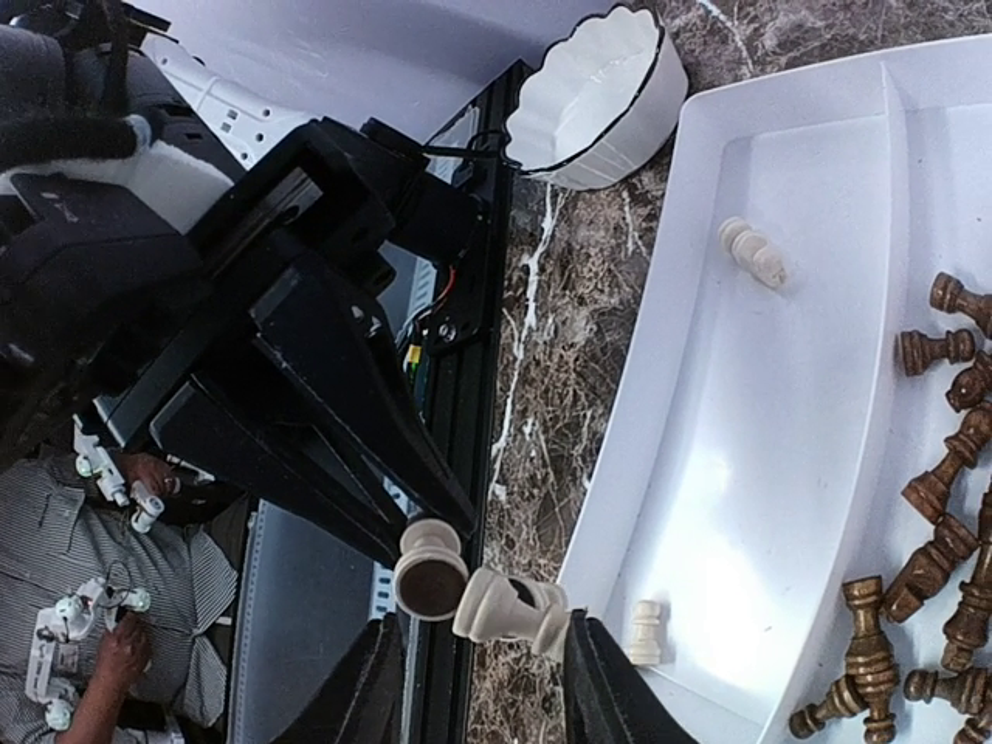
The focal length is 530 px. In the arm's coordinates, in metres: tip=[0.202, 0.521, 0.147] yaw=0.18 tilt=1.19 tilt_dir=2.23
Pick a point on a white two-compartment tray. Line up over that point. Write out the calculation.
White two-compartment tray: pixel (769, 434)
Going straight down, the gripper lands at: (515, 642)
Gap right in the picture ≈ 0.022 m
Gap up in the picture ≈ 0.070 m
Picture right, in the arm's axes = (cos(yaw), sin(yaw)) = (cos(0.18), sin(0.18)) = (0.984, 0.179)
Picture up, in the arm's axes = (-sin(yaw), cos(yaw)) = (-0.179, 0.984)
Move = gap right × picture right + gap up × picture up = 0.022 × (0.984, 0.179) + 0.070 × (-0.179, 0.984) = (0.009, 0.073) m
New position = tip + move = (0.202, 0.521) + (0.009, 0.073) = (0.211, 0.594) m
Length of the move = √(0.009² + 0.073²) = 0.074 m
Lined up to begin with (within 0.02 m)? 0.074 ≥ 0.02, so no
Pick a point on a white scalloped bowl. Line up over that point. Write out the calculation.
White scalloped bowl: pixel (600, 104)
Going straight down, the gripper lands at: (515, 642)
Gap right in the picture ≈ -0.015 m (measured in the arm's xy plane; from this camera angle, the point appears right of the landing spot)
Gap up in the picture ≈ 0.331 m
Picture right, in the arm's axes = (cos(yaw), sin(yaw)) = (cos(0.18), sin(0.18)) = (0.984, 0.179)
Picture up, in the arm's axes = (-sin(yaw), cos(yaw)) = (-0.179, 0.984)
Move = gap right × picture right + gap up × picture up = -0.015 × (0.984, 0.179) + 0.331 × (-0.179, 0.984) = (-0.074, 0.323) m
New position = tip + move = (0.202, 0.521) + (-0.074, 0.323) = (0.128, 0.844) m
Length of the move = √((-0.074)² + 0.323²) = 0.331 m
Lined up to begin with (within 0.02 m)? 0.331 ≥ 0.02, so no
